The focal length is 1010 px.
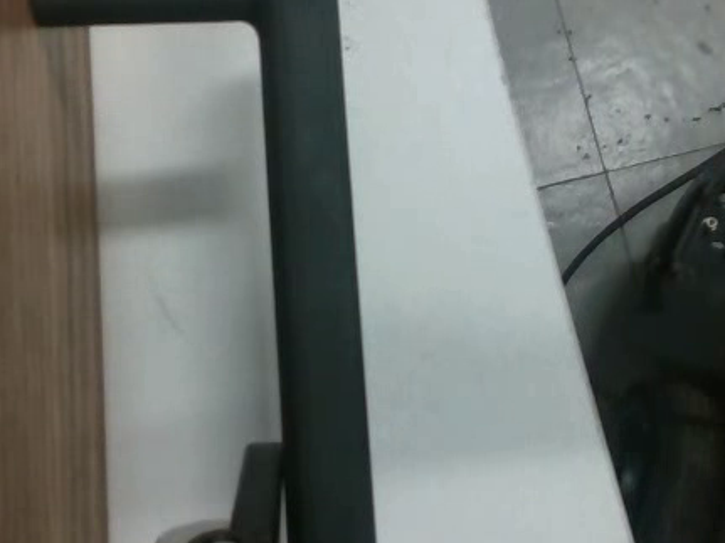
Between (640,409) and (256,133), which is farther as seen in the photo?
(640,409)

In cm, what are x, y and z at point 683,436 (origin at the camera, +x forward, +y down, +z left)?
(65.2, 10.5, -20.3)

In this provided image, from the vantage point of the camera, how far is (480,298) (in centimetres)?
25.2

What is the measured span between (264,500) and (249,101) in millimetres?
135

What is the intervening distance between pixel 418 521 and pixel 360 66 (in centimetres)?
11.5

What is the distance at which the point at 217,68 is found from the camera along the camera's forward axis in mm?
258

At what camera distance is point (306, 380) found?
14.5cm

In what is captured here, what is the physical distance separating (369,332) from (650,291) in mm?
479

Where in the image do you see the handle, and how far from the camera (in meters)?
(312, 222), 0.149 meters

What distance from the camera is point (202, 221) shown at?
25.2 centimetres

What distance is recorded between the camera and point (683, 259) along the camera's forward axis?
2.230 feet

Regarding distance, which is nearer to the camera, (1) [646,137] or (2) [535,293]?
(2) [535,293]

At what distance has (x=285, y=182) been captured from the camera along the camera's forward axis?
150 millimetres

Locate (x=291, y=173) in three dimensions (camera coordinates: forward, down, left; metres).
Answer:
(0.150, -0.014, 0.010)

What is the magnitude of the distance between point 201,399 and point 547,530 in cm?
8.9

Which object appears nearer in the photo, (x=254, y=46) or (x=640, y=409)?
(x=254, y=46)

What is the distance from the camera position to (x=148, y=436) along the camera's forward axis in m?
0.243

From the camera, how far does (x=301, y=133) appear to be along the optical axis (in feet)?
0.495
